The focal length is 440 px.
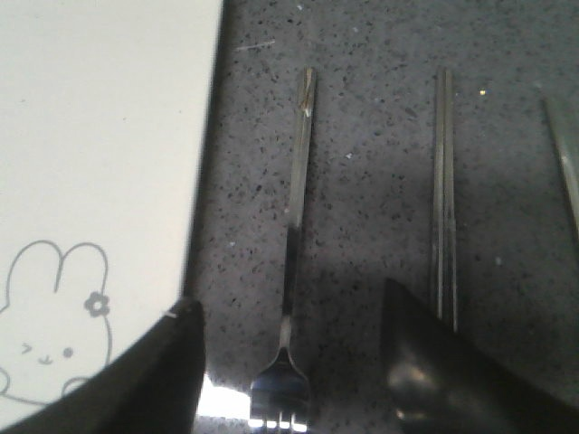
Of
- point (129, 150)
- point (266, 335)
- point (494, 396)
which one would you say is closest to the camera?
point (494, 396)

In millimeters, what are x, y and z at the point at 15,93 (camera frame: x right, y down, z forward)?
(-140, -58, 233)

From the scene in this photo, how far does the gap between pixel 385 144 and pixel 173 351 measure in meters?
0.156

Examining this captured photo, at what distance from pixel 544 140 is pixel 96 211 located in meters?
0.214

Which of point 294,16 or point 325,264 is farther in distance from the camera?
point 294,16

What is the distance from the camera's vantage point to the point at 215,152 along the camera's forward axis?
0.220 metres

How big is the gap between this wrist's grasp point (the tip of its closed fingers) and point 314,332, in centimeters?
8.5

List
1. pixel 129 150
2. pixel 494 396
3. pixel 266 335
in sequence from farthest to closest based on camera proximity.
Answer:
1. pixel 129 150
2. pixel 266 335
3. pixel 494 396

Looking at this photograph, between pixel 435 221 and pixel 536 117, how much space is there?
7.0 cm

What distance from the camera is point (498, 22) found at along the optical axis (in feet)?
0.740

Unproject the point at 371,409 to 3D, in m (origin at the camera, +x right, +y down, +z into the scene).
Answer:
(0.036, 0.085, 0.189)

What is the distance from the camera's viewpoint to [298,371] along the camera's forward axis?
186 mm

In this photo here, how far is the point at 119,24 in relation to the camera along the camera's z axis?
0.238 m

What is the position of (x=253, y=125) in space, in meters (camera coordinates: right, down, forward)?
(-0.016, -0.040, 0.222)

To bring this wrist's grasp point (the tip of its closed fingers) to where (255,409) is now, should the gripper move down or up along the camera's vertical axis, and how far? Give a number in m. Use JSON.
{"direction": "down", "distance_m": 0.050}

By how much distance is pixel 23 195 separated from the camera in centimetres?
22.0

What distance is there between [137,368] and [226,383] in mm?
124

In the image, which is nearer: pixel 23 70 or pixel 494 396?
pixel 494 396

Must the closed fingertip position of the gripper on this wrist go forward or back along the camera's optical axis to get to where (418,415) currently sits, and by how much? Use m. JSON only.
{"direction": "back", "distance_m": 0.025}

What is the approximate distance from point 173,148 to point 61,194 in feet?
0.191

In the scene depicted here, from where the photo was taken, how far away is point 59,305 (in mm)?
207

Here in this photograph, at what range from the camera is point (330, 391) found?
191 millimetres

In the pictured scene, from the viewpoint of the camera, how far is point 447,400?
0.075 meters

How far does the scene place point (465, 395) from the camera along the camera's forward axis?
6.9 centimetres

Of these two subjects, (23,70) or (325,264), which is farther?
(23,70)

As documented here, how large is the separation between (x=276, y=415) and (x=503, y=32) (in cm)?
20.9

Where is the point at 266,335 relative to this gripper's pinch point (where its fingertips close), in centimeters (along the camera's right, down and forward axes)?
(-1.2, 2.6, 8.2)
